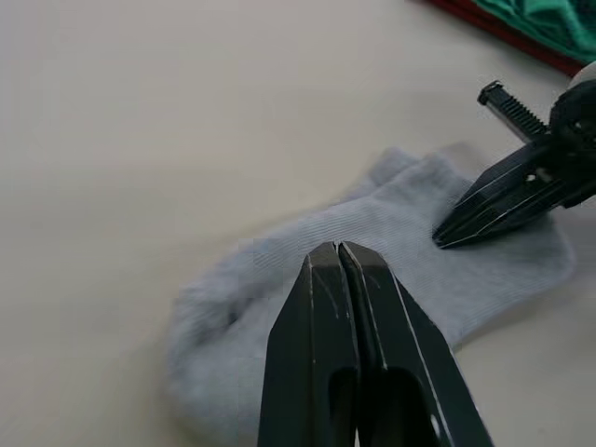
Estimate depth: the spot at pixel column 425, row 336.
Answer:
6.3 cm
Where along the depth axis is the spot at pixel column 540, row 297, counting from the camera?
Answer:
17.7 cm
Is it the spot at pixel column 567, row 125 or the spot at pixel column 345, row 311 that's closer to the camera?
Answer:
the spot at pixel column 345, row 311
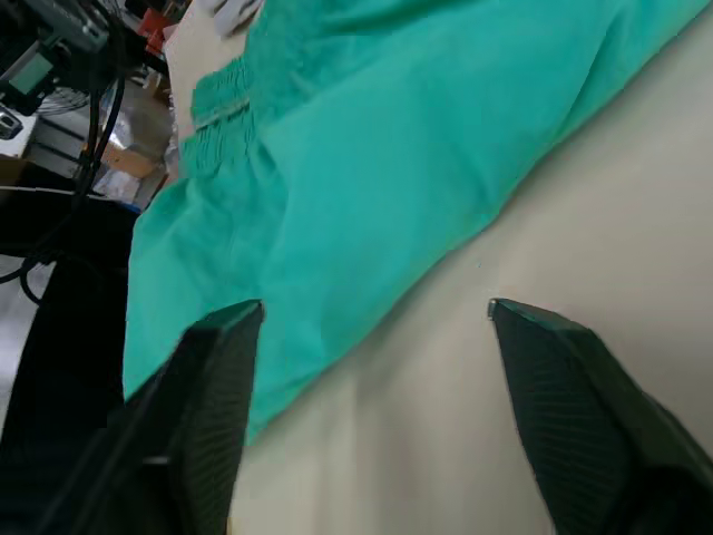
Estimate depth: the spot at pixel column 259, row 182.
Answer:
21.2 cm
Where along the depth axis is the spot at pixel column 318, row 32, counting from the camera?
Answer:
20.2 cm
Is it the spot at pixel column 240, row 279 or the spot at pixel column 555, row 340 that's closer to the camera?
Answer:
the spot at pixel column 555, row 340
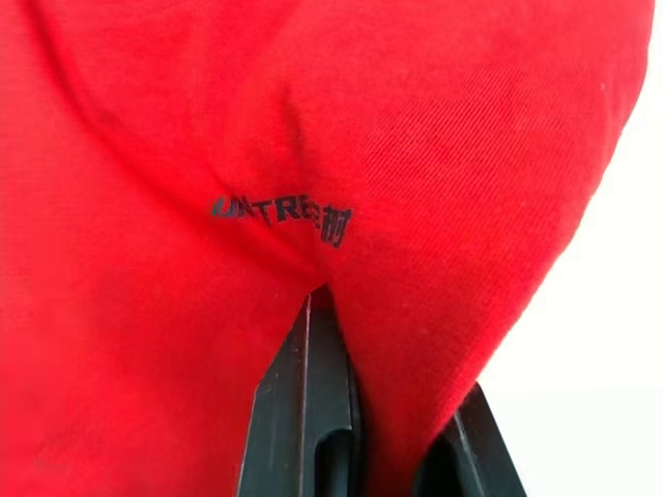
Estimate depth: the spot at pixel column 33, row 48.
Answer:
9.7 cm
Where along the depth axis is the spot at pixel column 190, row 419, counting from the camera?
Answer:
10.1 cm
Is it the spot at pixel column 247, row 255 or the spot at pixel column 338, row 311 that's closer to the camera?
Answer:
the spot at pixel column 338, row 311
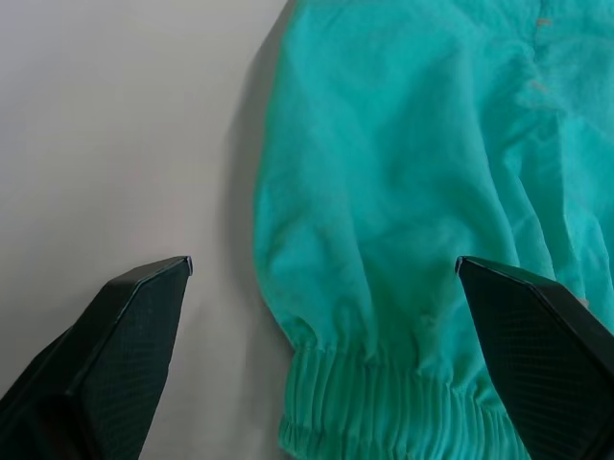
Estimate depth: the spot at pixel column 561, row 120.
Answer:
15.6 cm
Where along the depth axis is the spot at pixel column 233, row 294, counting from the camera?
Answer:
10.9 cm
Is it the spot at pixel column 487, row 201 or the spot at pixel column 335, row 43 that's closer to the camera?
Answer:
the spot at pixel column 487, row 201
